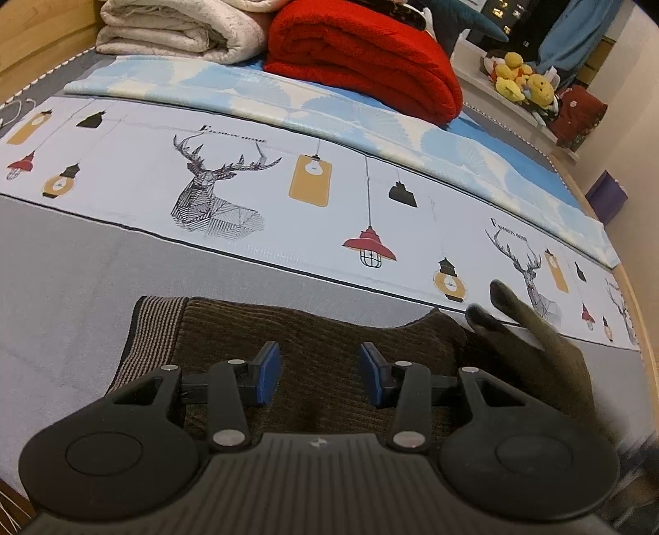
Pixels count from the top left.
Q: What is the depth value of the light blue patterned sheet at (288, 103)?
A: 23.8 inches
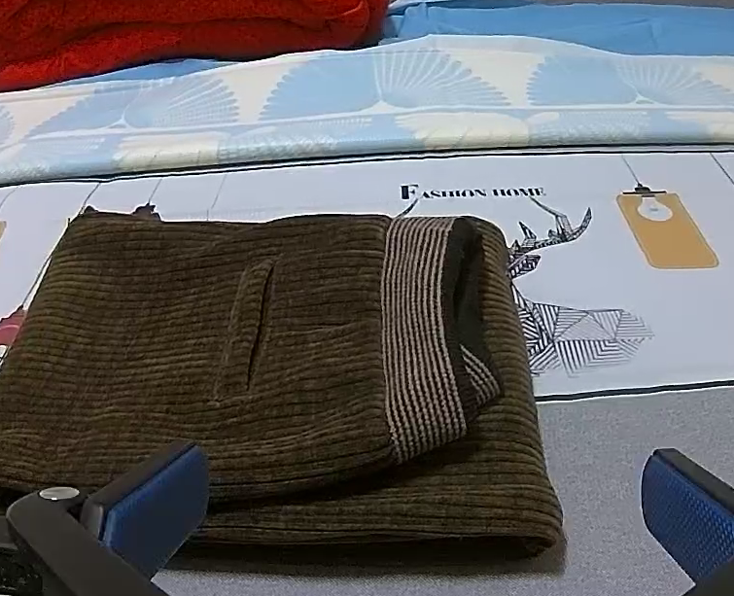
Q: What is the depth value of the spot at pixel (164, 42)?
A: 35.7 inches
